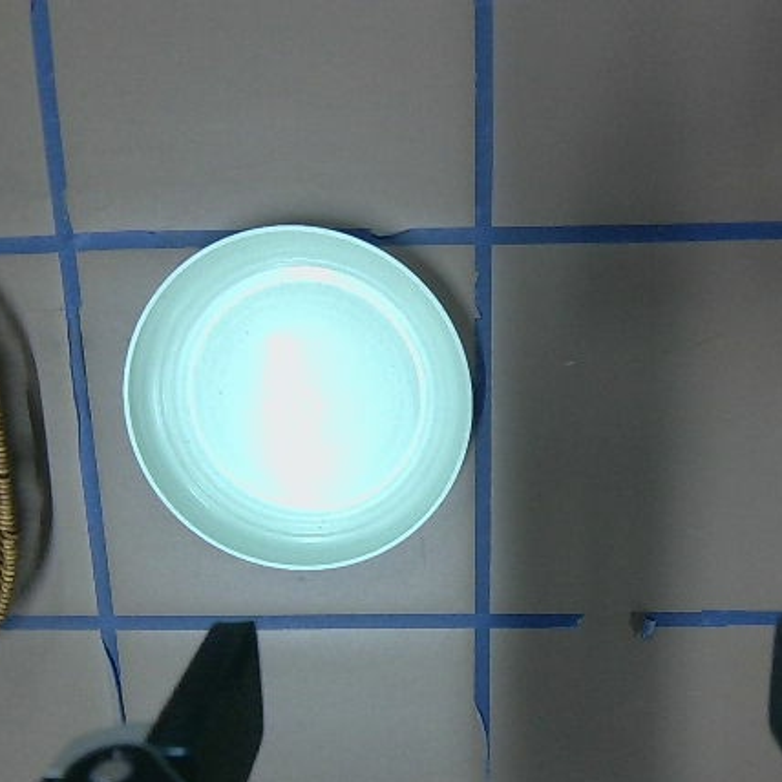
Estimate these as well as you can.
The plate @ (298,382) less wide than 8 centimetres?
No.

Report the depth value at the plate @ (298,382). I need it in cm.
49.3 centimetres.

